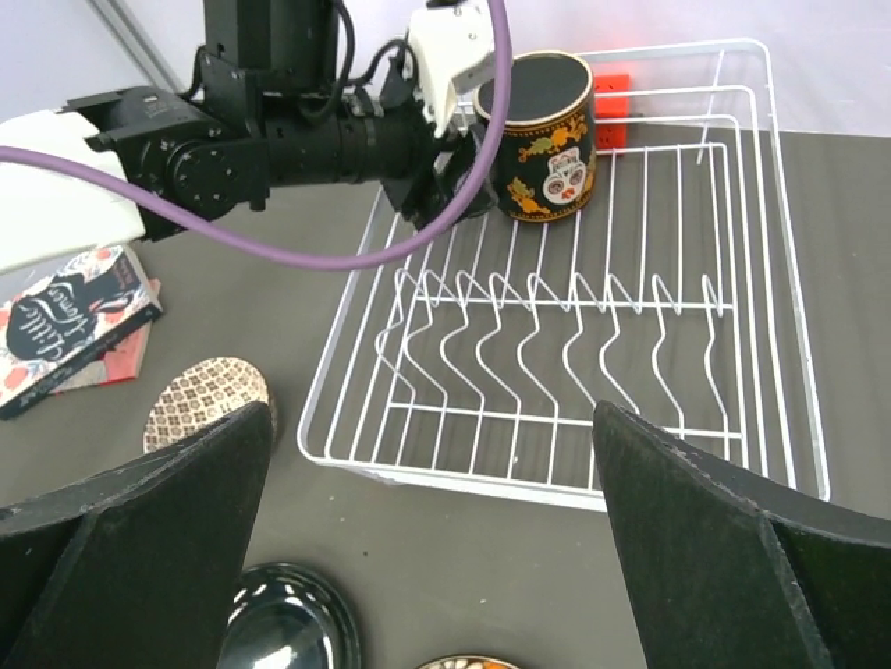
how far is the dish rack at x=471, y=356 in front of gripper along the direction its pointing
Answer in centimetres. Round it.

22 cm

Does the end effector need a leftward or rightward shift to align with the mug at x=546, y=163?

Right

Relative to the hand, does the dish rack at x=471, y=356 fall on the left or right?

Right

